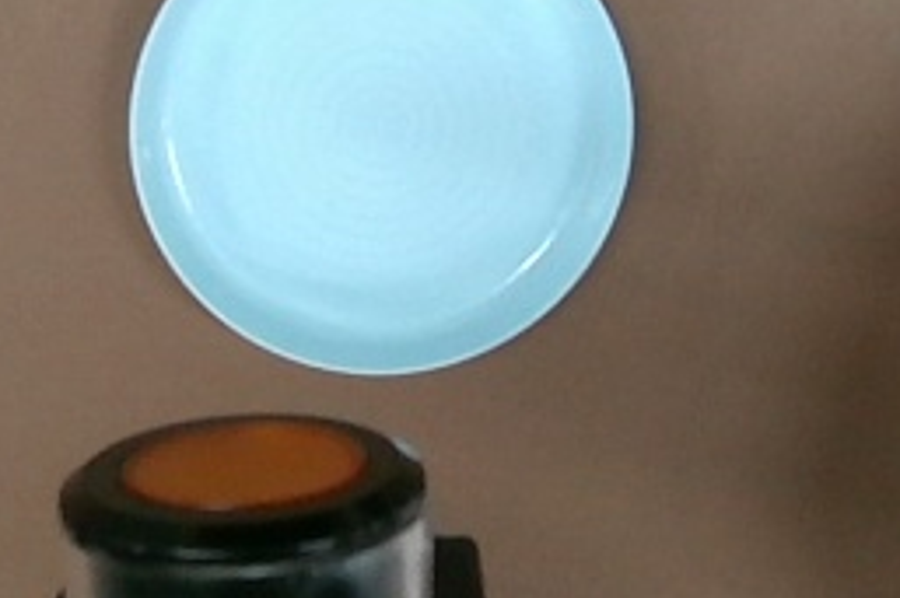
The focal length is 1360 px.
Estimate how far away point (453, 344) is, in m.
0.52
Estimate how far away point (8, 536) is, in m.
0.54
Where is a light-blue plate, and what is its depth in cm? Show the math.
Location: (386, 78)
Edge pixels: (131, 125), (632, 125)
Span in the image = 632 − 131 = 501 px
Physical span ≈ 18.6 cm
Depth = focal length × physical span ÷ span in the image = 1360 × 18.6 ÷ 501 = 50.5 cm
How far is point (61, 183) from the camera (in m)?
0.52
